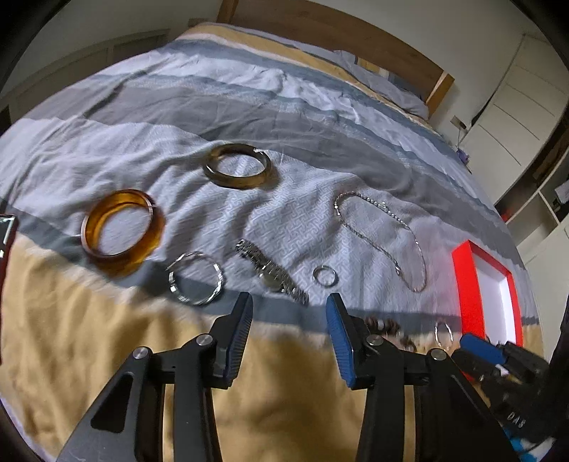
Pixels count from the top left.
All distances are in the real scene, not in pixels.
> How far is pixel column 267, row 157 located from pixel column 374, row 294?
approx 183 mm
> Give the depth of pixel column 234, row 313 relative to the camera.
Approximately 91 mm.
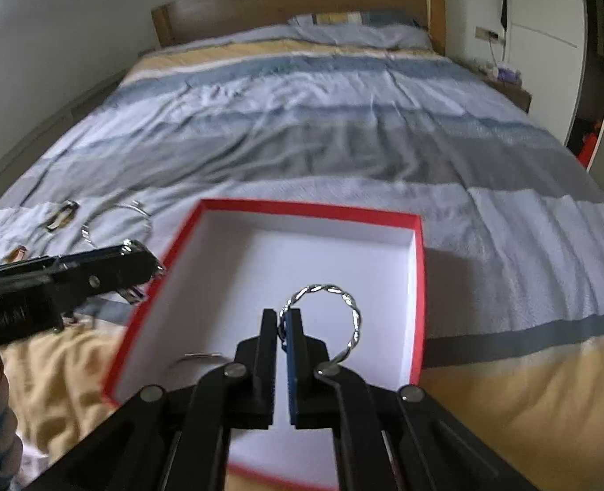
> How far is pixel column 405, row 275 located from pixel column 241, row 363?
approx 171 mm
> Give the depth of pixel column 401, row 350 relative to the camera.
Approximately 176 mm.
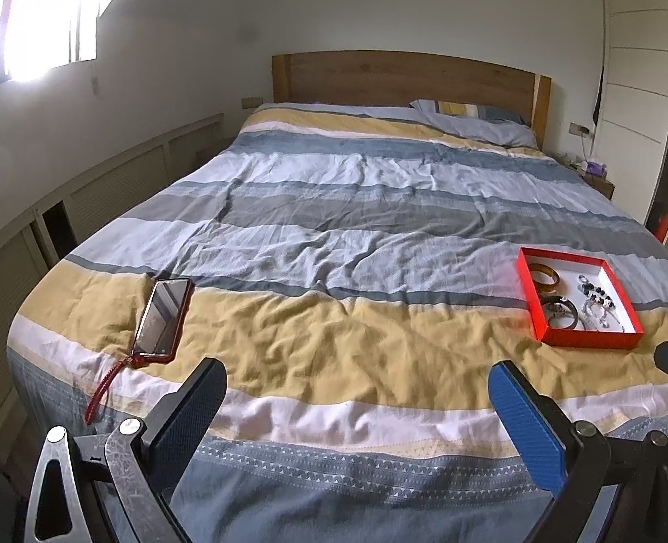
> How far is pixel column 362, row 124 located from pixel column 229, row 100?
approx 1148 mm
> Give the depth of pixel column 325, row 301 relative to the camera.
Approximately 435 mm.
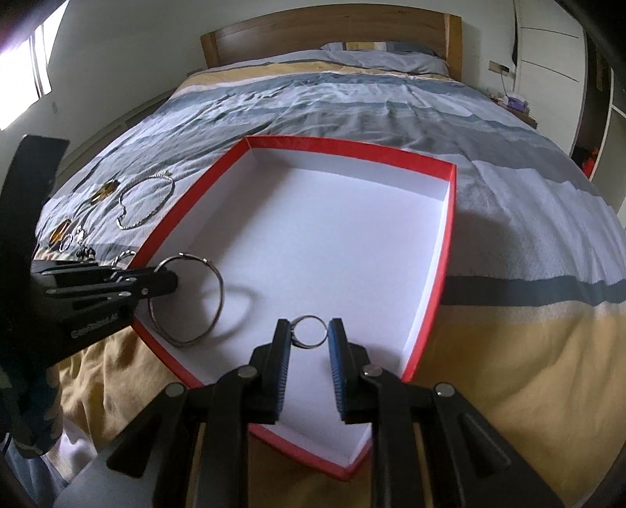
> How far is pixel column 317, row 353 located from pixel column 219, row 77?
approx 1544 mm
> Give the depth of pixel column 333, row 77 relative to the camera.
Approximately 735 mm.
